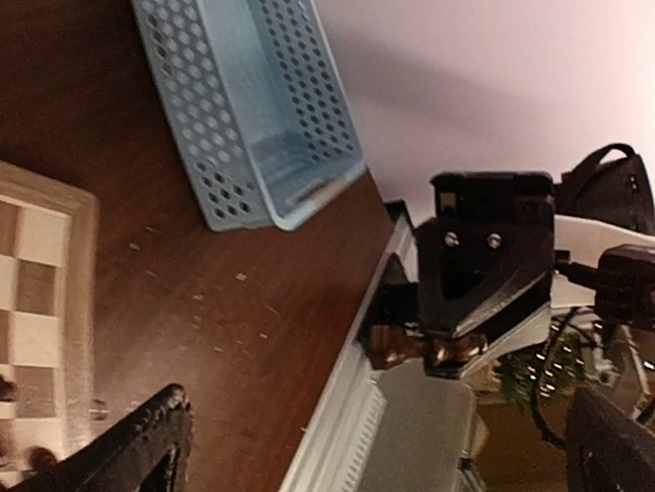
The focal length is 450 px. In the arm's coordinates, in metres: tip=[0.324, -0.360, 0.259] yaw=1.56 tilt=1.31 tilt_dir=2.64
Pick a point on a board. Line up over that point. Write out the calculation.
Board: at (15, 228)
Where the gripper would land: (33, 386)
Offset right in the picture: about -0.040 m
Offset up in the picture: about 0.083 m
Picture right, in the arm's axes = (cos(yaw), sin(yaw)) = (cos(1.56), sin(1.56)) = (0.011, 1.000)
Picture up, in the arm's axes = (-sin(yaw), cos(yaw)) = (-1.000, 0.011)
Move = offset right * picture right + offset up * picture up = -0.040 * (0.011, 1.000) + 0.083 * (-1.000, 0.011) = (-0.083, -0.039) m
New position = tip + move = (0.324, -0.360) + (-0.083, -0.039) = (0.241, -0.399) m
Length of the move = sqrt((-0.083)^2 + (-0.039)^2) = 0.092 m
Lined up to begin with (within 0.02 m)? 0.092 >= 0.02, so no
